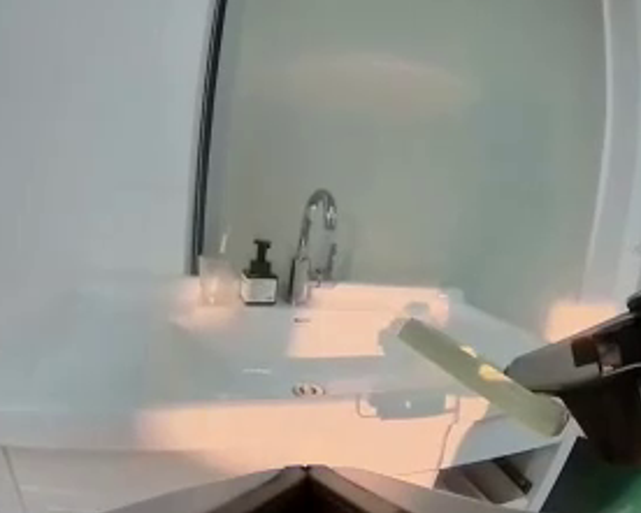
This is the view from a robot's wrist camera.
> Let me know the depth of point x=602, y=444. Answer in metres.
Roughly 0.201 m.
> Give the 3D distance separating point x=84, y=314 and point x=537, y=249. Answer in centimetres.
approx 144.4 cm
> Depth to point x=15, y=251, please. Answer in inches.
Somewhere near 25.7 in.
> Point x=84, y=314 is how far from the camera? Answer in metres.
I'd estimate 0.569 m.
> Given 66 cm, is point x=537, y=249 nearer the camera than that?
No.
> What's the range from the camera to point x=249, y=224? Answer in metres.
0.939 m.
